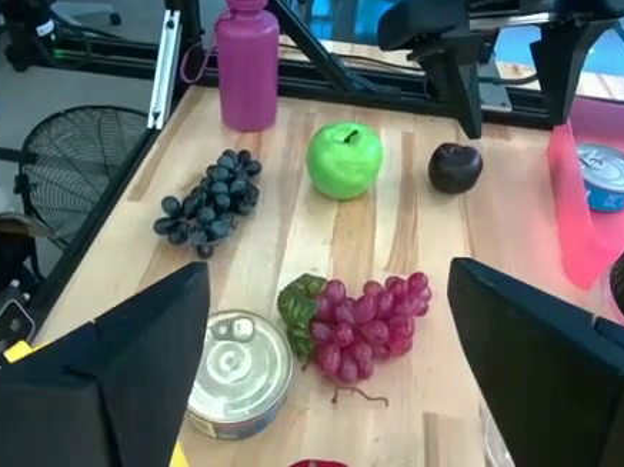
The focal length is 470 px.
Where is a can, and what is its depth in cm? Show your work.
Pixel: (243, 379)
Edges: (227, 439), (258, 315)
Apparent size = √((258 − 227)² + (439 − 315)²) = 128 px
True size ≈ 8.7 cm
Distance = focal length × true size ÷ apparent size = 470 × 8.7 ÷ 128 = 31.9 cm
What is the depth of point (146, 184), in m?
0.515
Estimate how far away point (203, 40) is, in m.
0.624
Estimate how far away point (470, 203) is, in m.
0.519
